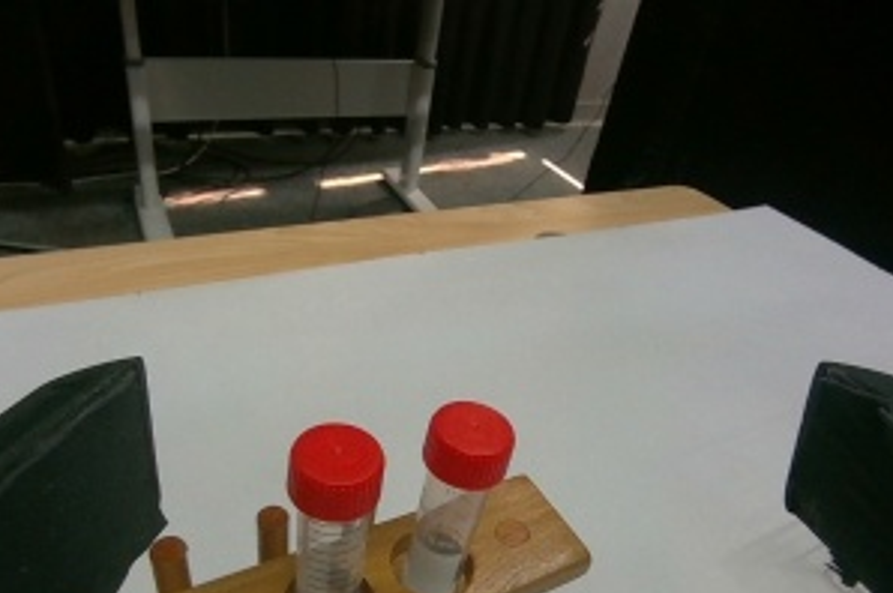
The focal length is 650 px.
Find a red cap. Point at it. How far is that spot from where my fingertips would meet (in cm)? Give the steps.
Where the fingertips would meet: at (466, 404), depth ≈ 11.4 cm
Red cap: at (337, 456), depth ≈ 14.0 cm
Forward = object depth − fingertip depth = 14.0 − 11.4 = 2.6 cm
Right of the fingertips ≈ -2.5 cm
Down from the fingertips ≈ 1.3 cm
Straight-line distance = √(forward² + right² + down²) = √(2.6² + (-2.5)² + 1.3²) = 3.8 cm
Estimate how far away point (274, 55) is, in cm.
199.8
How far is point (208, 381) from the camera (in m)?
0.346
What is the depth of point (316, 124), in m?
2.266
